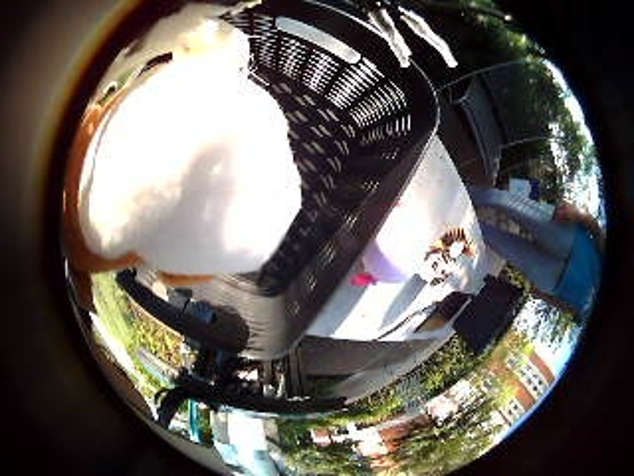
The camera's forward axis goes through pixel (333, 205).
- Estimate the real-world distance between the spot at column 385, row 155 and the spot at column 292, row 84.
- Around 17.9 cm
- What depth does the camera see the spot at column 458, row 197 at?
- Around 34.2 cm
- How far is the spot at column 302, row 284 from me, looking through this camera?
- Around 17.8 cm
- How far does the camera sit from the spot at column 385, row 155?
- Around 15.0 cm
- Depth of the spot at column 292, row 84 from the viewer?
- Around 17.0 cm
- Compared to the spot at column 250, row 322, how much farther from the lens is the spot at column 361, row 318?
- Around 19.7 cm
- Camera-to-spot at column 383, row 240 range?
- Around 20.2 cm
